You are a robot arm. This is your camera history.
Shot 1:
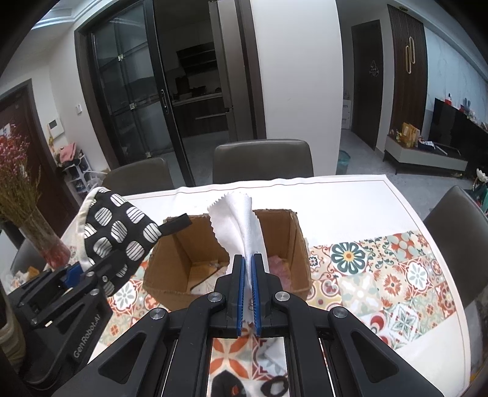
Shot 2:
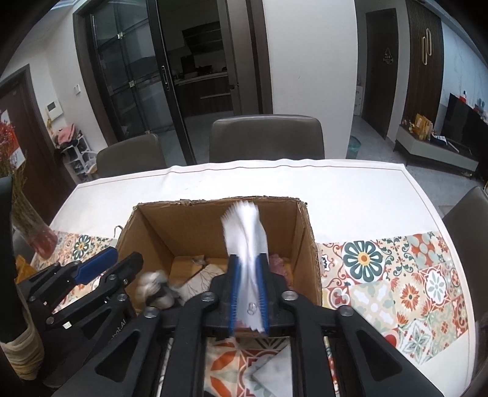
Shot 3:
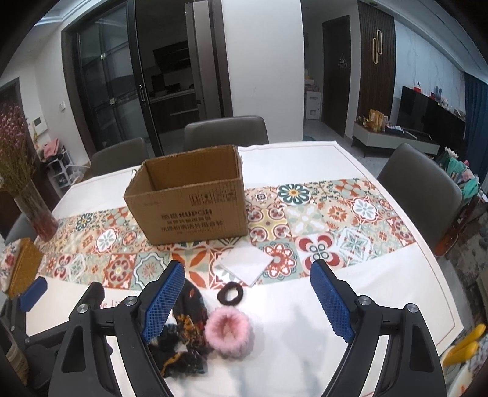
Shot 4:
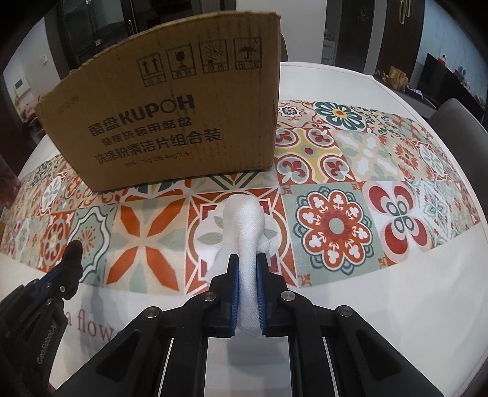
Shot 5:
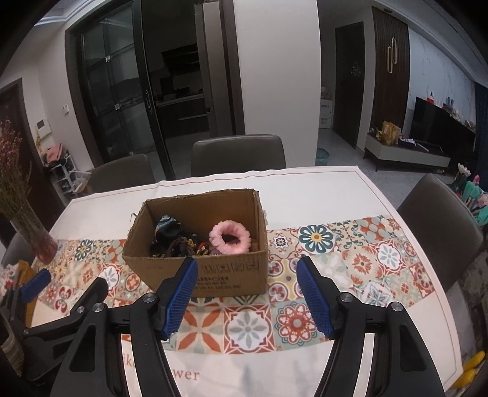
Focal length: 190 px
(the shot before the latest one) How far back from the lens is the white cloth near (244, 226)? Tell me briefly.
The white cloth near (244, 226) sits about 12.6 centimetres away.
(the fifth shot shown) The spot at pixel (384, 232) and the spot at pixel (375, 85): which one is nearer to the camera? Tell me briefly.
The spot at pixel (384, 232) is in front.
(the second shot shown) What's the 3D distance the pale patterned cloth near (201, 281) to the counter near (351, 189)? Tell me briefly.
Around 41.8 centimetres.
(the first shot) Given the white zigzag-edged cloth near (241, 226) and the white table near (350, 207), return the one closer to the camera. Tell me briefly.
The white zigzag-edged cloth, I think.
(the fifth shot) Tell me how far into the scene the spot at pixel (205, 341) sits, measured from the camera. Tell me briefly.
It's 28.2 centimetres away.
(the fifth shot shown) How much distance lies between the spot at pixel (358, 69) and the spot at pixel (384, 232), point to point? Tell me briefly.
I'd say 291.9 centimetres.
